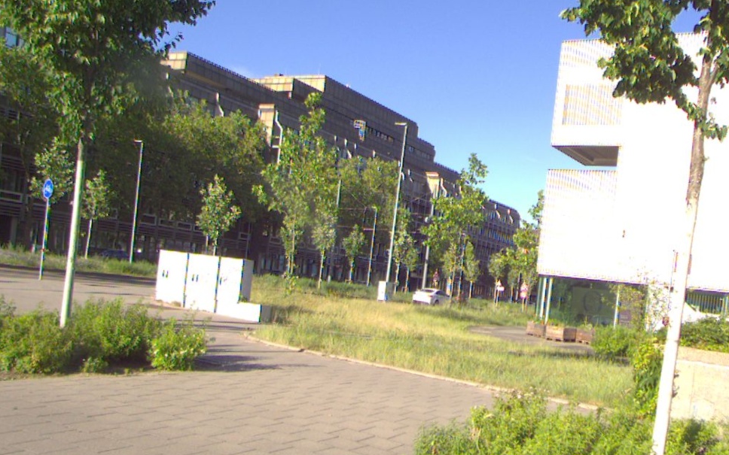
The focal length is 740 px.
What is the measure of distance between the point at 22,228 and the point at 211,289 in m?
70.5

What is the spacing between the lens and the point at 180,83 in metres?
9.93

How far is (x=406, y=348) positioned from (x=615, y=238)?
23.7 m

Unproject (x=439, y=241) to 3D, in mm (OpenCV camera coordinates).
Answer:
(3882, 673, 37959)

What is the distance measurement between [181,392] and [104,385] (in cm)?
75

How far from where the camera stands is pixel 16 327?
833 cm

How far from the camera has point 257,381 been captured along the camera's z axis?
8.63 metres

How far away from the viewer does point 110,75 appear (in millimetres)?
9639

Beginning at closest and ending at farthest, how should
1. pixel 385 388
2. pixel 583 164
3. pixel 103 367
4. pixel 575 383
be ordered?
pixel 103 367 → pixel 385 388 → pixel 575 383 → pixel 583 164

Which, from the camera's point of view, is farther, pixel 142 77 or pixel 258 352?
pixel 258 352

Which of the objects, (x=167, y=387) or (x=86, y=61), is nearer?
(x=167, y=387)

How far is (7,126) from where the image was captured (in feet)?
205

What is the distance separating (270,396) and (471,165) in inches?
1238

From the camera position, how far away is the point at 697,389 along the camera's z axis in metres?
8.15

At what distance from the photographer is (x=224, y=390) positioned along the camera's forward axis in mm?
7919

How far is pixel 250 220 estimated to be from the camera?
81.1m

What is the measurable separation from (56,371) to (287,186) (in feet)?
64.4

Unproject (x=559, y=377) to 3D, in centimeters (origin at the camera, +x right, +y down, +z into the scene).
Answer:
(322, 239, 1181)

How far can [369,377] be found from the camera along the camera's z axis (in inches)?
383

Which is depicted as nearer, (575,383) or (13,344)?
(13,344)

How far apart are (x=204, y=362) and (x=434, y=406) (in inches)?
133

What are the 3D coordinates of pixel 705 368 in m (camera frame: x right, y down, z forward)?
(4.00, 1.58, 8.19)

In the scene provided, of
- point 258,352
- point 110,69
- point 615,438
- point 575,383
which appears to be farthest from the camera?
point 258,352
